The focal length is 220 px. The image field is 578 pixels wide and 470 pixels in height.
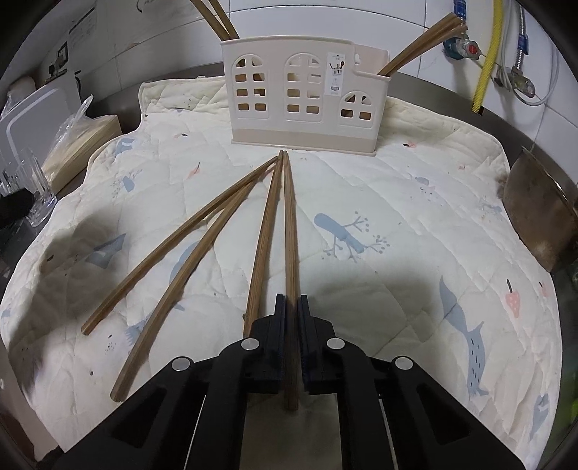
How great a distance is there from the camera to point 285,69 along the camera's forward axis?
0.182m

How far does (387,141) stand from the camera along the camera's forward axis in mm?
288

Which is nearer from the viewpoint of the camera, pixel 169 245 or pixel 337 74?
pixel 169 245

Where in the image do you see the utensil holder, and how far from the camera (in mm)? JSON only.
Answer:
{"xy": [302, 104], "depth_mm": 214}

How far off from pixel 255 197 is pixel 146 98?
1.307ft

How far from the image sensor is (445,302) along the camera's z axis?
0.405 ft

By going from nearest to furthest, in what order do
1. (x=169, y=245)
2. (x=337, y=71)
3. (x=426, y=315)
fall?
(x=426, y=315)
(x=169, y=245)
(x=337, y=71)

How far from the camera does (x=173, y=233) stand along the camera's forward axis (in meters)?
0.160

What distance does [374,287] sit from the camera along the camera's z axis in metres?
0.134

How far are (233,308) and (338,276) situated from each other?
6.9cm

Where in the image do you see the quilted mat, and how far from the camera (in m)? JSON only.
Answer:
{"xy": [397, 223], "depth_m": 0.173}

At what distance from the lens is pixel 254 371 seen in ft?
0.222

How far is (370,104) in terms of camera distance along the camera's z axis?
8.01 inches

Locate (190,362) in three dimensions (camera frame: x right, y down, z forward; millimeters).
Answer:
(-35, 41, 66)

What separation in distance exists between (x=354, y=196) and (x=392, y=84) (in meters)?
0.247

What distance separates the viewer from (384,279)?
138 mm

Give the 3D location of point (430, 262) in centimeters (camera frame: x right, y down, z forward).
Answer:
(11.0, 1.3, 14.6)

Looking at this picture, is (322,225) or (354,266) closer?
(354,266)

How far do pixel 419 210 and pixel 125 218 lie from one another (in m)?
0.290
